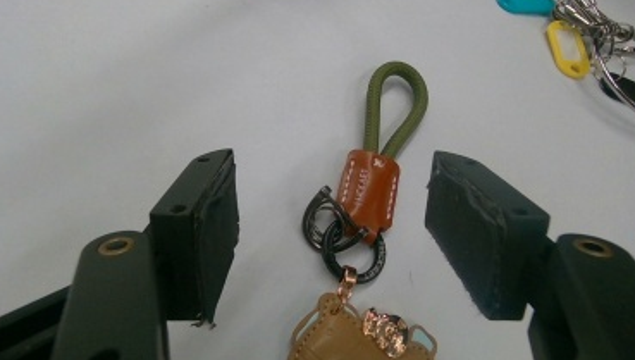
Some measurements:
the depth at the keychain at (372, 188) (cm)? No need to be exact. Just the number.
16
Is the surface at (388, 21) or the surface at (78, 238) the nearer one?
surface at (78, 238)
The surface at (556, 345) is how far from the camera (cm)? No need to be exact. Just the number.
7
